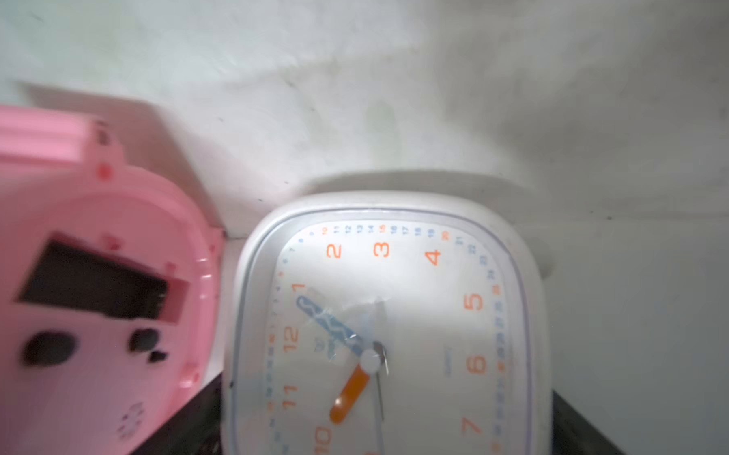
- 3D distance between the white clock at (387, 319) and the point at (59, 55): 4.2 inches
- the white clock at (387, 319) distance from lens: 3.2 inches
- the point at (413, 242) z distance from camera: 3.2 inches
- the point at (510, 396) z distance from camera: 2.9 inches
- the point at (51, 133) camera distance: 2.6 inches
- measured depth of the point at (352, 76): 2.6 inches
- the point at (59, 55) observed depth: 2.6 inches
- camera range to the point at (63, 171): 2.7 inches
